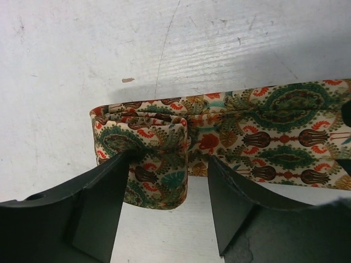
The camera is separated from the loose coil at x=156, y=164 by 14 cm.
